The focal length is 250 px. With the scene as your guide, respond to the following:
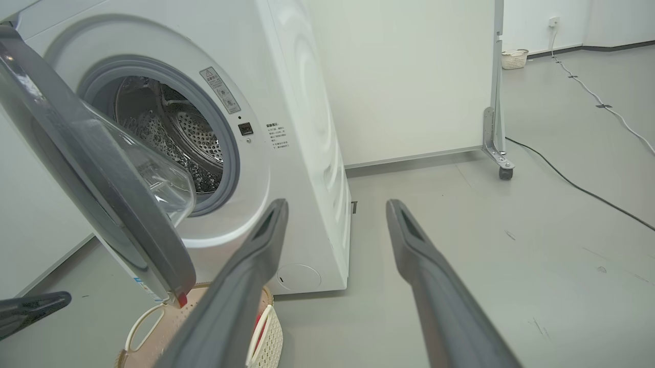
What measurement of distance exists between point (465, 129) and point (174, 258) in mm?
1101

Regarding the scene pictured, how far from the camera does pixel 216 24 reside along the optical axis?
356mm

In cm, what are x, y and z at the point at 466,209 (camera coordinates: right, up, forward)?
(48.3, -2.0, 84.7)

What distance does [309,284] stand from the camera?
2.151 ft

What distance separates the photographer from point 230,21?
0.352m

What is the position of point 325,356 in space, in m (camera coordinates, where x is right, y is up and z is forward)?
(0.003, -0.337, 0.548)

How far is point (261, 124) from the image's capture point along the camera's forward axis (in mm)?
438

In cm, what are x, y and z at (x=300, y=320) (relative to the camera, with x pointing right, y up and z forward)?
(-6.2, -30.0, 64.4)

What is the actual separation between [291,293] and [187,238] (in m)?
0.299

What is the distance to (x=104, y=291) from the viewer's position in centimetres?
95.8

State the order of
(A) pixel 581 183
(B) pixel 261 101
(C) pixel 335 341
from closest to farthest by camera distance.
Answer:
(B) pixel 261 101 < (C) pixel 335 341 < (A) pixel 581 183

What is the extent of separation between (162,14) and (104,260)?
4.173ft

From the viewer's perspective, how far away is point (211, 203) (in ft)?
1.832

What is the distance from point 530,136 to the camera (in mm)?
1158

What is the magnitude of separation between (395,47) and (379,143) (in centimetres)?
36.4

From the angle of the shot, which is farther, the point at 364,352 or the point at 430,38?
the point at 430,38

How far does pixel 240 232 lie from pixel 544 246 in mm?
775

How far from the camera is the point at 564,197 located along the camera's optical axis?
769mm

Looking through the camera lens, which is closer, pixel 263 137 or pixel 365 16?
pixel 263 137

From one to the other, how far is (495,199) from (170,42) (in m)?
0.977

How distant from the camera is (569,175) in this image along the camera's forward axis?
0.849 m

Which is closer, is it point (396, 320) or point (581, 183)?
point (396, 320)

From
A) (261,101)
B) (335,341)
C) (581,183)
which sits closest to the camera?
(261,101)
